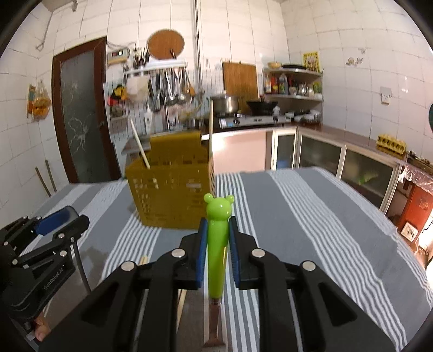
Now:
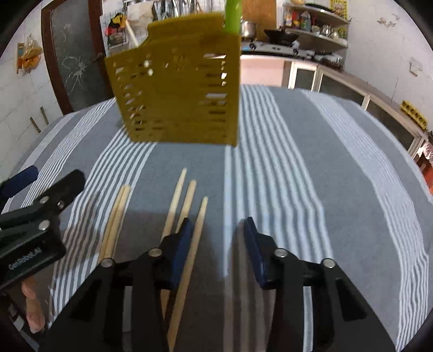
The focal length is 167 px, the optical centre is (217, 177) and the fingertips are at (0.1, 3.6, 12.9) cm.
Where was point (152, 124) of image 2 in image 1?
[157, 217]
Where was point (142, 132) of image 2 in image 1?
[150, 220]
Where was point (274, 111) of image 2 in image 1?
[242, 199]
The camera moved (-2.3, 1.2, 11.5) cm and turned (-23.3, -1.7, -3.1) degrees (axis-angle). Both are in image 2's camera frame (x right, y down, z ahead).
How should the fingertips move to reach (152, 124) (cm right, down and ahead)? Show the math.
In image 1: (157, 217)
Lens distortion: too large to triangulate
Depth ≈ 18.7 cm
Right of the camera ≈ -8.0 cm
Down from the camera ≈ -6.5 cm
From the fingertips = (right, down, depth) - fingertips = (-8.0, -6.5, 18.7) - (0.1, 3.6, 12.9) = (-8.1, -10.1, 5.8) cm
If I closed now, would that point be between the fingertips? no
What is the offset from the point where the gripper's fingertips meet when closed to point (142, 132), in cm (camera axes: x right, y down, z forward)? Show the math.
In image 1: (150, 220)
Lens distortion: too large to triangulate
Depth ≈ 19.7 cm
Right of the camera ≈ -9.8 cm
Down from the camera ≈ -6.0 cm
From the fingertips = (right, down, depth) - fingertips = (-9.8, -6.0, 19.7) - (0.1, 3.6, 12.9) = (-9.9, -9.6, 6.8) cm
If I closed now, would that point be between the fingertips? no
